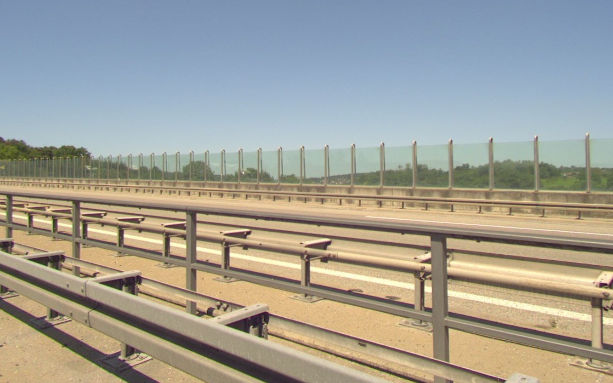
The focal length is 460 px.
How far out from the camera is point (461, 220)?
790 inches

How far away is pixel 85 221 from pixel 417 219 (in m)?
14.5

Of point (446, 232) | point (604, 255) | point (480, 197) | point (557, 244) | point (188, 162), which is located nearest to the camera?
point (604, 255)

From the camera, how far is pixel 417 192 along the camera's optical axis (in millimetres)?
24886

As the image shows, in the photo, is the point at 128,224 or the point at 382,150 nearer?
the point at 128,224

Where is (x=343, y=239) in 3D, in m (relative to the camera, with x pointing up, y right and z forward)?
(-1.14, 0.90, 11.60)

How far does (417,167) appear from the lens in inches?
997

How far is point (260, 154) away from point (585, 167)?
775 inches

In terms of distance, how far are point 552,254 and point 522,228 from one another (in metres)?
6.59

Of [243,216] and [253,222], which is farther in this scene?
[243,216]

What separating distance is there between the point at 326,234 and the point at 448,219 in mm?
9293

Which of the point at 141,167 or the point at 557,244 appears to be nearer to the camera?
the point at 557,244

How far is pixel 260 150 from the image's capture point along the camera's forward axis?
107 feet

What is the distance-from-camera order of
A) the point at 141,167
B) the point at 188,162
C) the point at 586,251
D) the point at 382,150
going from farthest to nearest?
the point at 141,167, the point at 188,162, the point at 382,150, the point at 586,251

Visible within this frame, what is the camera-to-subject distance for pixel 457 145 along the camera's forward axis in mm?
23688

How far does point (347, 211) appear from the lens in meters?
24.5

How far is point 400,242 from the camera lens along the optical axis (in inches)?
439

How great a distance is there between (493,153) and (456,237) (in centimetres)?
1138

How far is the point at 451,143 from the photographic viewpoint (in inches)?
938

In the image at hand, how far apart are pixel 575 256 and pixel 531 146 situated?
1317 centimetres

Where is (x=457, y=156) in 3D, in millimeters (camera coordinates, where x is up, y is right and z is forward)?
(1750, 7664, 23692)

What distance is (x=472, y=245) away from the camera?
10918 millimetres

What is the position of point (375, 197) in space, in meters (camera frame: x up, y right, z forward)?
(-0.32, 3.73, 25.14)
